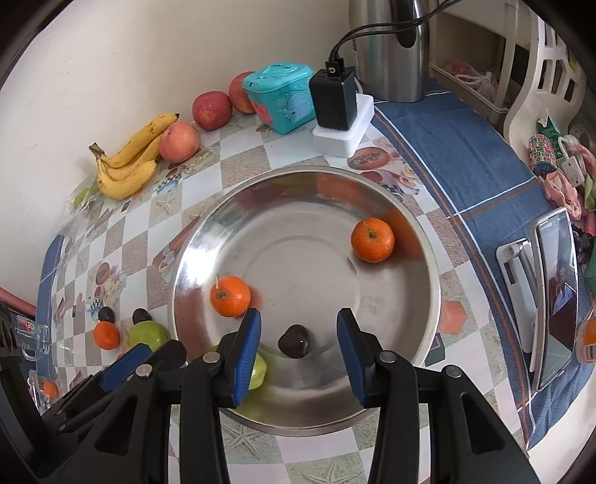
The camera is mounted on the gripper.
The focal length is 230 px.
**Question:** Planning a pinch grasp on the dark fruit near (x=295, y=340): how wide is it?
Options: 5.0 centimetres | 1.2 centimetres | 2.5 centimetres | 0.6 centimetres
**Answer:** 2.5 centimetres

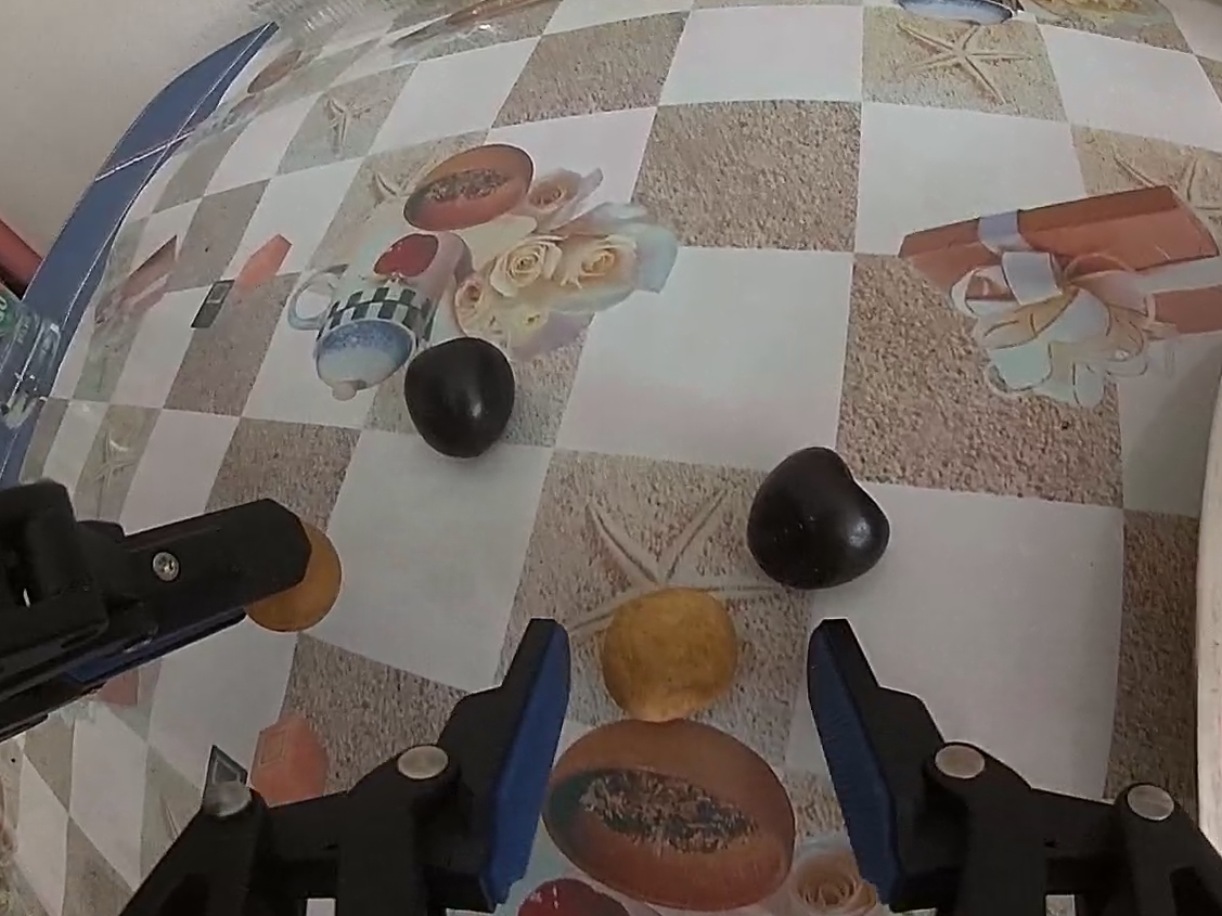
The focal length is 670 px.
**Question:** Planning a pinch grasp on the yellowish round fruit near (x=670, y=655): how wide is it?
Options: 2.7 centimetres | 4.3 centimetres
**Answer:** 2.7 centimetres

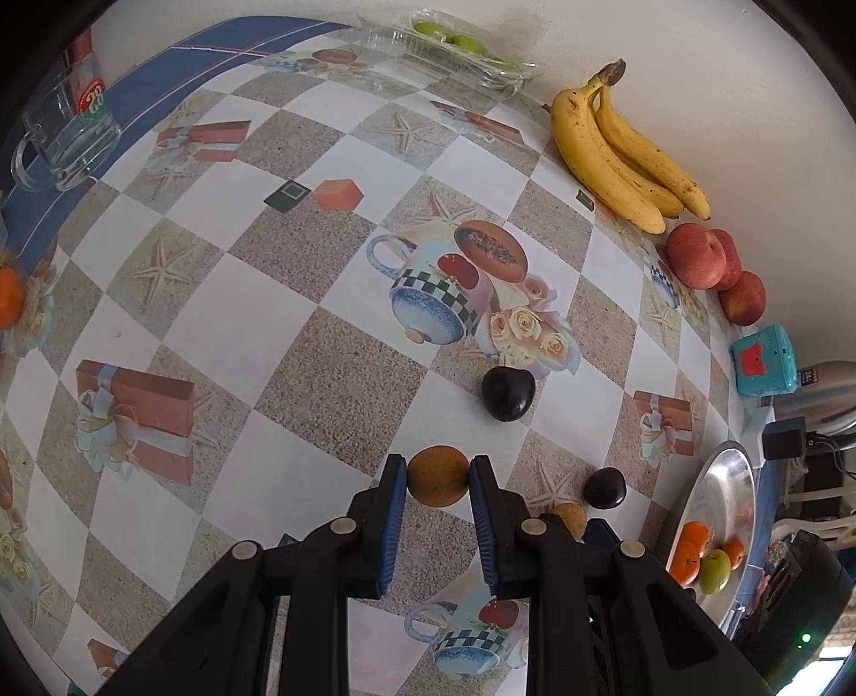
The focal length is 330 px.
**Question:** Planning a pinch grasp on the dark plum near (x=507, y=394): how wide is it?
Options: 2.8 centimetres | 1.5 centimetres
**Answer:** 2.8 centimetres

